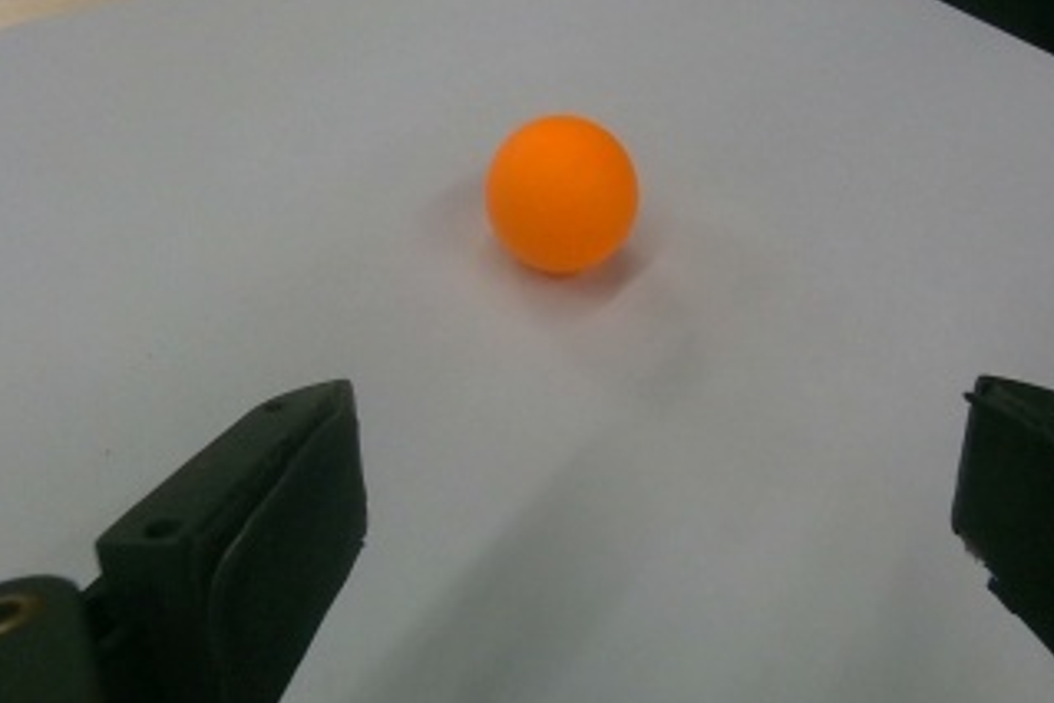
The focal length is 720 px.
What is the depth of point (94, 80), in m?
0.216
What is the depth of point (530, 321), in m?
0.187
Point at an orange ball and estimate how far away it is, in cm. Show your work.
Position in the image: (560, 193)
Edges: (561, 113), (561, 275)
Apparent span = 275 - 113 = 162 px
Actual span: about 4.0 cm
Depth = focal length * actual span / apparent span = 720 * 4.0 / 162 = 17.8 cm
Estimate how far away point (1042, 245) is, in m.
0.235
